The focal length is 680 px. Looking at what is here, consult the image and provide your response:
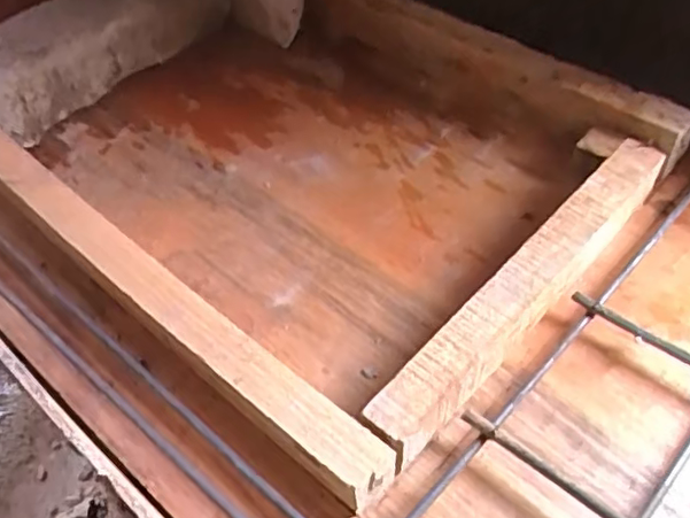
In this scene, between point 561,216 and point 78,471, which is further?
point 78,471

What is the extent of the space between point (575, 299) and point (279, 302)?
0.748 ft

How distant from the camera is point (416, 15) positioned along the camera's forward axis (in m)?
0.697

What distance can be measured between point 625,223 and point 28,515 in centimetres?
128.7

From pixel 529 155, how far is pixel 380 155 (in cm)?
13.7

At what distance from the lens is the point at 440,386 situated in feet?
1.407

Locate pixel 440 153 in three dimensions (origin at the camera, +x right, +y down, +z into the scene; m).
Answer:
(0.090, -0.100, 0.644)

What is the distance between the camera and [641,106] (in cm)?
58.1

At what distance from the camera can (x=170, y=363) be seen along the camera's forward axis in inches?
20.78

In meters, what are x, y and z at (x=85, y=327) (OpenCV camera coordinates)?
(-0.202, 0.054, 0.521)

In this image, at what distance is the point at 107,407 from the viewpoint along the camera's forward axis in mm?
491

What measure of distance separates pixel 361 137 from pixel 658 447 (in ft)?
1.231

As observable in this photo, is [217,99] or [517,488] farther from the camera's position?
[217,99]

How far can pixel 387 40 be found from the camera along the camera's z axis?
0.719 m

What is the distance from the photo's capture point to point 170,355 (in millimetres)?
528

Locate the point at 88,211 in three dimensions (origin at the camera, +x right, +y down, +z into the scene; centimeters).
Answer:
(-21.1, -3.9, 55.5)

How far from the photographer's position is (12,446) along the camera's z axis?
1457 millimetres

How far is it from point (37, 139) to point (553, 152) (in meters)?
0.497

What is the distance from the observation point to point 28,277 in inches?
22.13

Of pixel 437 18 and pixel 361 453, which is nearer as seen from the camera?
pixel 361 453

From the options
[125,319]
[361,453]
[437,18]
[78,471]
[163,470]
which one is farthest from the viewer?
[78,471]

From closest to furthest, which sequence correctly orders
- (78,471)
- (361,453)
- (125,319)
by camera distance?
(361,453), (125,319), (78,471)

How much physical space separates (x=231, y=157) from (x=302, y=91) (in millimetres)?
119
